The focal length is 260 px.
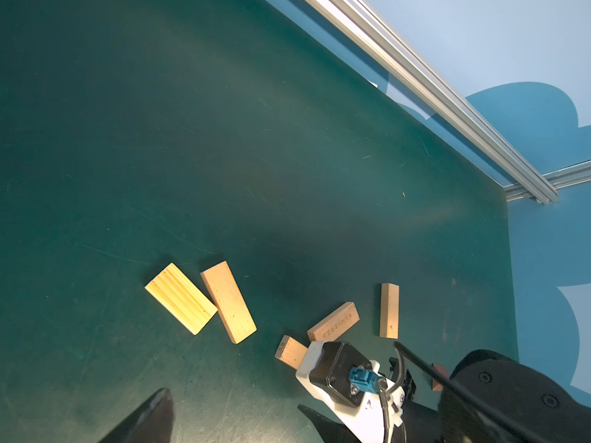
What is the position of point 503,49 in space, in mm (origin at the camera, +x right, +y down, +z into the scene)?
(320, -243, 420)

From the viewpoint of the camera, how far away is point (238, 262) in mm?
288

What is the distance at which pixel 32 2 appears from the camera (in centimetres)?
24.5

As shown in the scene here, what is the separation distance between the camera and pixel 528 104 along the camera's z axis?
50.0 centimetres

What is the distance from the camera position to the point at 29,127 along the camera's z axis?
0.732 feet

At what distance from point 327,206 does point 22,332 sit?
316mm

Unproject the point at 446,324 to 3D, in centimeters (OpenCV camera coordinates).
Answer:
(28.7, 18.3, 47.6)

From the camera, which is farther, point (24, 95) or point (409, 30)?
point (409, 30)

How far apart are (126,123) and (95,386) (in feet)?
0.698

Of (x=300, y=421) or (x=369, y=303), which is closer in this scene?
(x=300, y=421)

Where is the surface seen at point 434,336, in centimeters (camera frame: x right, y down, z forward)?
(25.0, 19.3, 44.9)

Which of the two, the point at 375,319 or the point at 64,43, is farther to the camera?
the point at 375,319

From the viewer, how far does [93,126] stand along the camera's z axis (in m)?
0.246

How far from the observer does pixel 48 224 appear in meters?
0.214

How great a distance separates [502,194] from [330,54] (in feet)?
2.056

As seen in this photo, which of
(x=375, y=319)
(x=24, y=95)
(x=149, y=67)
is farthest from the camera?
(x=375, y=319)

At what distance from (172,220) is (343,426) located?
9.43 inches

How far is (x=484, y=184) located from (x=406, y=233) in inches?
14.70

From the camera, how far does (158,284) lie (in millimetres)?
233

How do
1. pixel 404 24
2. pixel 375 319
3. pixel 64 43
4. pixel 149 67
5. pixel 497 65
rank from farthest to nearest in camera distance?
pixel 497 65, pixel 404 24, pixel 375 319, pixel 149 67, pixel 64 43

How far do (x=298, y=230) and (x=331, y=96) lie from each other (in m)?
0.213

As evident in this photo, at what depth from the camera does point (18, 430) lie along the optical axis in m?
0.179

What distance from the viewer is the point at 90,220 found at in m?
0.229
